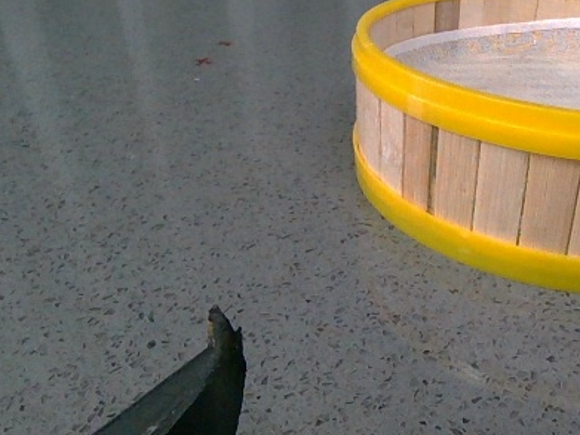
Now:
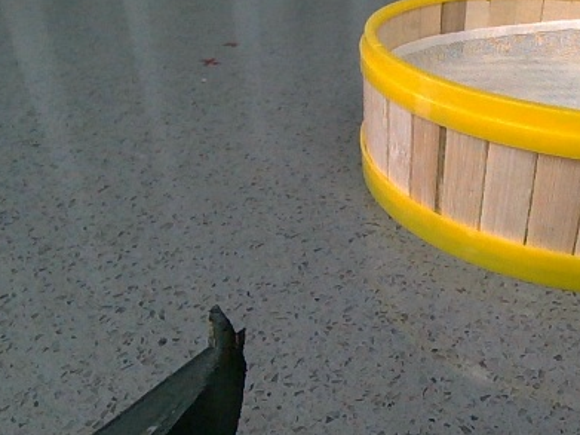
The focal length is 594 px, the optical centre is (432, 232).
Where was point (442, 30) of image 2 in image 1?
[436, 29]
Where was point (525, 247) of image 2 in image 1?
[518, 247]
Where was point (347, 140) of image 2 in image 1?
[340, 139]
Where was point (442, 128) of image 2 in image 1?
[435, 128]
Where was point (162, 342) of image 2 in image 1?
[151, 344]
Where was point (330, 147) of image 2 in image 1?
[323, 147]
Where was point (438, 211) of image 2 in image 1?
[430, 211]
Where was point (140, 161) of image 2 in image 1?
[131, 161]
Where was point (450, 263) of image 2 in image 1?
[442, 264]
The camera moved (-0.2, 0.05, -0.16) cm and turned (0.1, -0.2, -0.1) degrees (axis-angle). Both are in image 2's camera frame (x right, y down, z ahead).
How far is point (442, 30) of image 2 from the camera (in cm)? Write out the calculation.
Match in image 1: (436, 29)
Lens distortion: small
Corrected for the turn = (436, 29) rotated by (-0.1, 0.2, 0.1) degrees = (438, 30)
Parallax in x = 438 - 442 = -4 px, too small to triangulate
Estimated depth ≈ 34.7 cm
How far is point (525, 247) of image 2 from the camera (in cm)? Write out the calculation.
Match in image 1: (518, 247)
Lens distortion: small
Corrected for the turn = (518, 247) rotated by (-0.1, 0.2, 0.1) degrees = (520, 248)
Parallax in x = 520 - 525 = -5 px, too small to triangulate
Estimated depth ≈ 21.3 cm
